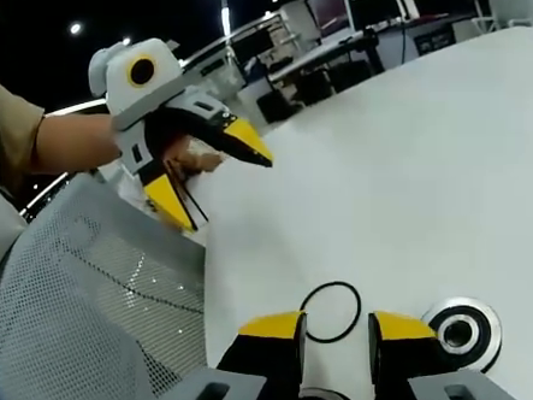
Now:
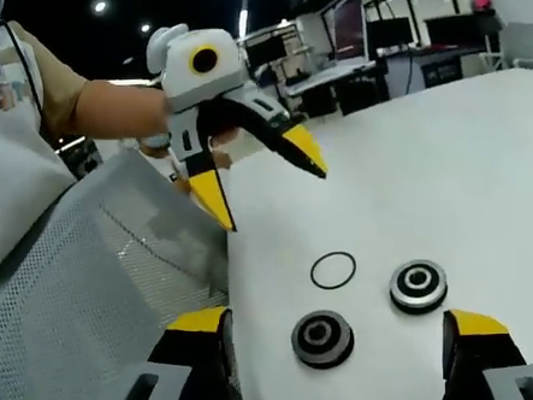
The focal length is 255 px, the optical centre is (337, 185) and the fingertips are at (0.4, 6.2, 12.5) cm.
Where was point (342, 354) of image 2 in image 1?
out of view
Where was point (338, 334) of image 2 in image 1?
out of view
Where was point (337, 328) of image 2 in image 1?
out of view
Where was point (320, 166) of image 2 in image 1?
[265, 155]
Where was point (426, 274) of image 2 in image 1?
[469, 322]
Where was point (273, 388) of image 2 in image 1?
out of view
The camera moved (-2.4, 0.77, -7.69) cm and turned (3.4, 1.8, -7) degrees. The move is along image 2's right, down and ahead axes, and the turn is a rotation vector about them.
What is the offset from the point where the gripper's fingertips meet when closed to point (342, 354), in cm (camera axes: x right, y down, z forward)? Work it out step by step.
In image 1: out of view, so can't triangulate
Depth by eye: about 14.0 cm
Right of the camera: about 0.3 cm
Down from the camera: about 11.0 cm
From the fingertips = (right, down, depth) - fingertips = (0.3, 11.0, 14.0) - (0.4, 6.2, 12.5) = (-0.1, 4.8, 1.5) cm
If I closed now, would that point be between the fingertips? no
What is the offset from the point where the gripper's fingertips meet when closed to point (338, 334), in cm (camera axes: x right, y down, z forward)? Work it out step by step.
In image 1: out of view, so can't triangulate
Depth by eye: about 14.9 cm
Right of the camera: about 0.1 cm
Down from the camera: about 9.9 cm
From the fingertips = (right, down, depth) - fingertips = (0.1, 9.9, 14.9) - (0.4, 6.2, 12.5) = (-0.3, 3.7, 2.4) cm
If I closed now, would that point be between the fingertips? no
